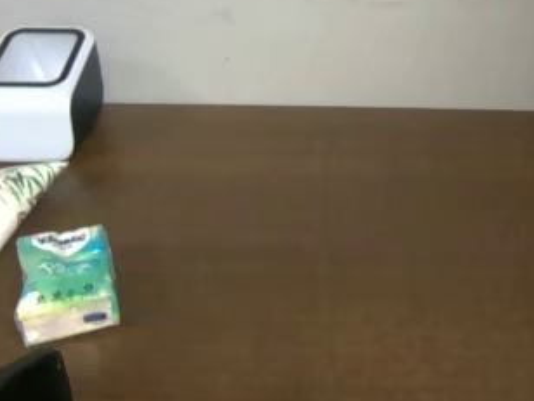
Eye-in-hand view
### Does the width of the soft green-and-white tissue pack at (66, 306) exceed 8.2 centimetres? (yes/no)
no

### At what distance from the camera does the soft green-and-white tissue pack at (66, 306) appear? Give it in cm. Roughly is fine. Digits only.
31

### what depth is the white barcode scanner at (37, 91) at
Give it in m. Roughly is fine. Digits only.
0.48

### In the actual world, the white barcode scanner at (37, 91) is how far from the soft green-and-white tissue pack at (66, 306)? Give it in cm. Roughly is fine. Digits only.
24

